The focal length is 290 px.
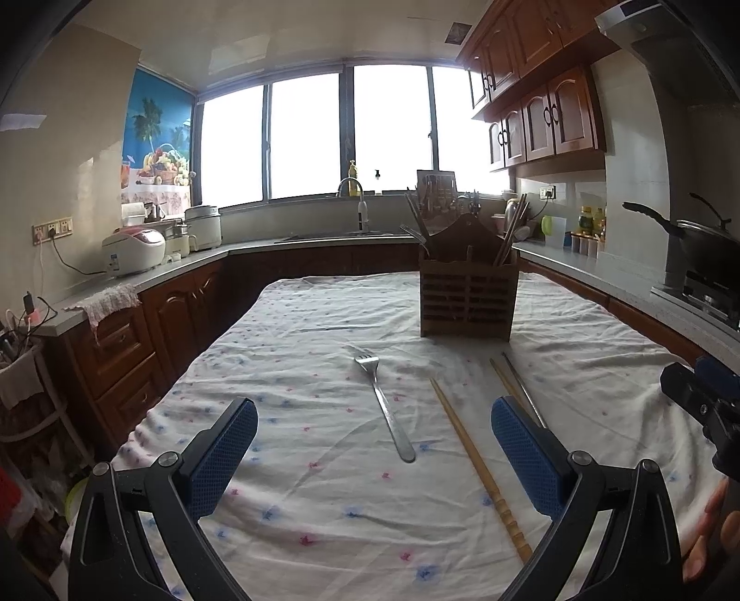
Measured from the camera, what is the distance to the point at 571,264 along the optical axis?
0.76m

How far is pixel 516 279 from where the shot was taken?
0.40 metres

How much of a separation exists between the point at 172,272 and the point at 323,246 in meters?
0.82

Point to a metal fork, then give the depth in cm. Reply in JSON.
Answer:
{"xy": [383, 407], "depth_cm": 29.5}

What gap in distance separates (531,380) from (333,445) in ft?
0.84

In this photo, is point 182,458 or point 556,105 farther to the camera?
point 556,105

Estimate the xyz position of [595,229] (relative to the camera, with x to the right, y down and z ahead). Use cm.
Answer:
(124.4, -48.7, 119.5)

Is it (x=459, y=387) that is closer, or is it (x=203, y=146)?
(x=459, y=387)

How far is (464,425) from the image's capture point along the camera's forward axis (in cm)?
26.2

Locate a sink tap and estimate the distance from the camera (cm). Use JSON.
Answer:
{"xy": [361, 209], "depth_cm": 197.0}

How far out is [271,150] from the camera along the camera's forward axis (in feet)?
6.78

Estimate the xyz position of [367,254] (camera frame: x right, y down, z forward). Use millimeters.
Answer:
(-37, -337, 1542)

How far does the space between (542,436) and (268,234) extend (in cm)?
238.6

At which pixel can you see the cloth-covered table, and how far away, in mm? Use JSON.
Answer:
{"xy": [296, 462], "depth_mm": 222}

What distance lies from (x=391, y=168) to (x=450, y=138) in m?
0.60

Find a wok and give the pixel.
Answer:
(703, 241)

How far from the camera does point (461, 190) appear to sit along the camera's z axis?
86.34 inches

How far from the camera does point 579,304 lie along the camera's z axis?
568 millimetres

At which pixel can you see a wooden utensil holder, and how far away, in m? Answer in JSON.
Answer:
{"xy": [467, 296], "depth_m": 0.425}

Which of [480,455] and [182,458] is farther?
[480,455]

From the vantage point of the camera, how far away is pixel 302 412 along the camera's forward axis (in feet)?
0.95

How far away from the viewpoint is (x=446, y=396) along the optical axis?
30.8cm
